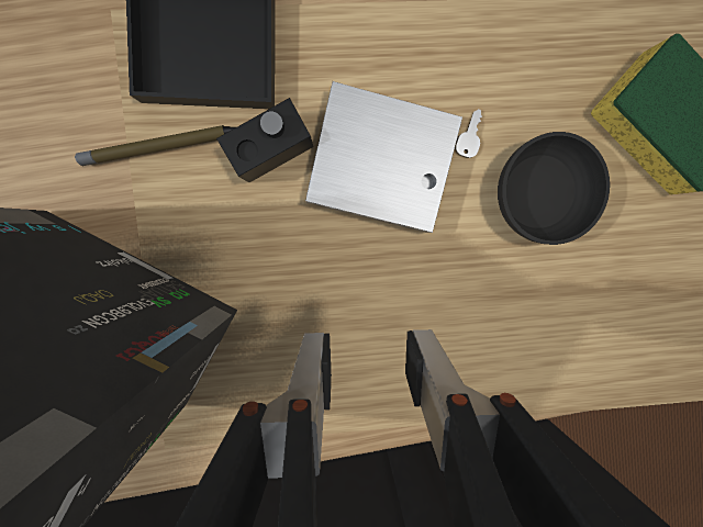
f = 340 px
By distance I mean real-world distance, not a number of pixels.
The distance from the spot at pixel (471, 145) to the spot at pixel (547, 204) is 3.4 in.
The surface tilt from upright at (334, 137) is 90 degrees.
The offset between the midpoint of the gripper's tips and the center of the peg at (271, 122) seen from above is 5.7 in.
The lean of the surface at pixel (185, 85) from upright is 90 degrees.
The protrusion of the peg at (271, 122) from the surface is 0.4 in.
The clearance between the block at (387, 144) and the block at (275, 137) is 0.2 in.
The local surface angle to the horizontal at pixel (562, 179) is 0 degrees.
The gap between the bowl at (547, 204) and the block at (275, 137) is 6.2 in.
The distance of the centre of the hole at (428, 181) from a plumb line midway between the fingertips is 4.5 in.
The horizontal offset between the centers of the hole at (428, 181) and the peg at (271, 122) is 5.0 in.
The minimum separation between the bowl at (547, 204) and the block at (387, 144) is 1.7 in.
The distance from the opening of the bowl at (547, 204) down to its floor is 0.9 in.
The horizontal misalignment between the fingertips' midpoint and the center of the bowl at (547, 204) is 7.4 in.
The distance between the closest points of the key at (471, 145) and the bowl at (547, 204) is 1.0 in.
